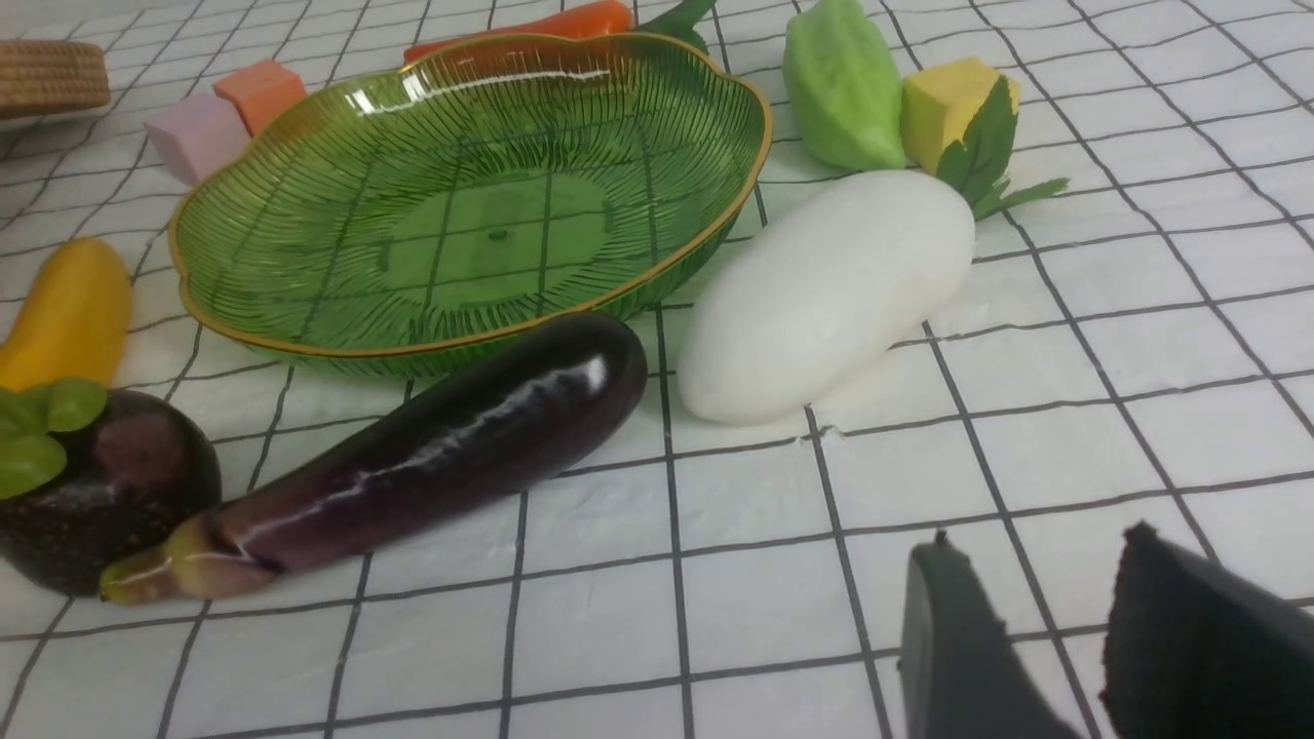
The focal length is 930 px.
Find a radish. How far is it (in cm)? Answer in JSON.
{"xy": [821, 298], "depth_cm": 29.5}
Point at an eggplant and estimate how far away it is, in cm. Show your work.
Pixel: (432, 452)
Endpoints: (194, 597), (642, 346)
Apparent span = sqrt((642 - 194)^2 + (597 - 346)^2) = 514 px
True span: about 15.1 cm
Distance = focal length * true span / apparent span = 930 * 15.1 / 514 = 27.3 cm
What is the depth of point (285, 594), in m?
0.284
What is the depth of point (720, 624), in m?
0.254
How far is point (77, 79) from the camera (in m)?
0.515
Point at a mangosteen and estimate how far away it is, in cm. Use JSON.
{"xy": [102, 494], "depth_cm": 26.7}
